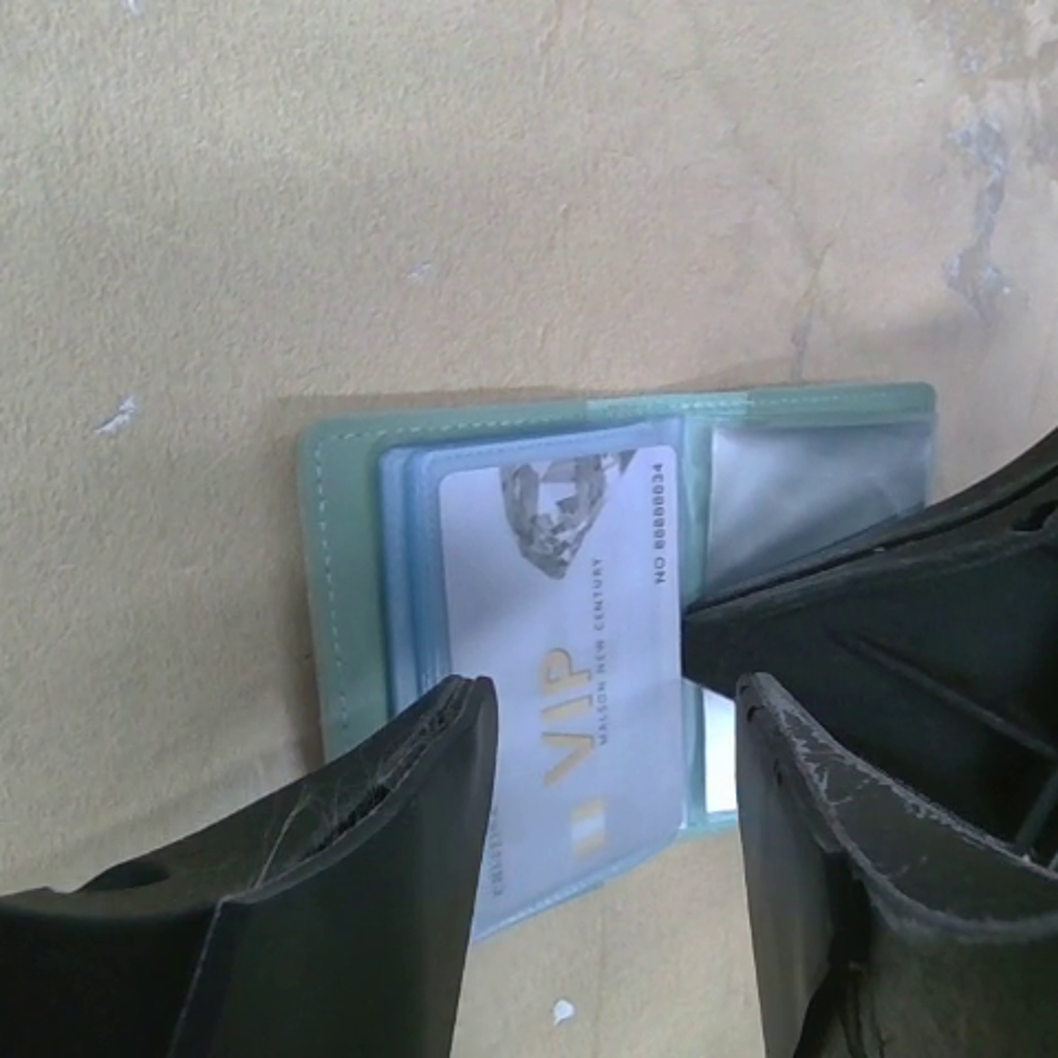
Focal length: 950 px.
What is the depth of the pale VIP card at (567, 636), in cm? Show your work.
True size: about 8.4 cm
Edge pixels: (555, 462), (585, 880)
Apparent size = sqrt((585 - 555)^2 + (880 - 462)^2) = 419 px
Depth = focal length * true size / apparent size = 950 * 8.4 / 419 = 19.0 cm
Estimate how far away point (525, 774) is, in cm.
17.8
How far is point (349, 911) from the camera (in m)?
0.08
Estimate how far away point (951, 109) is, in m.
0.26
